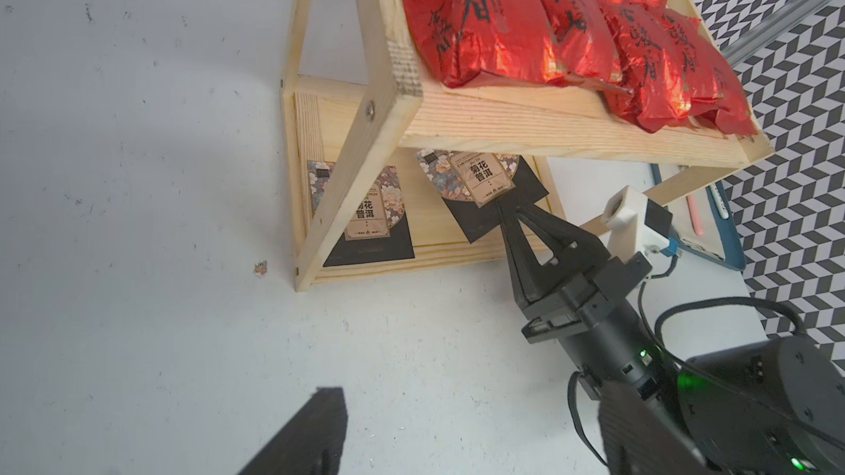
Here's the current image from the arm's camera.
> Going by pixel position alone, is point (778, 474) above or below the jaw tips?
below
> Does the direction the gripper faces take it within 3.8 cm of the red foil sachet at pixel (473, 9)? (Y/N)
N
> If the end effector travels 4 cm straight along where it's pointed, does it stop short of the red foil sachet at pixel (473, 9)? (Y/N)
Y
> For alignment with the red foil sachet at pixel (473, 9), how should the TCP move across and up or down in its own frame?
right by 0.7 cm / up by 8.5 cm
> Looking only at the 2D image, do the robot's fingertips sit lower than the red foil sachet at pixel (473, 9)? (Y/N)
Y
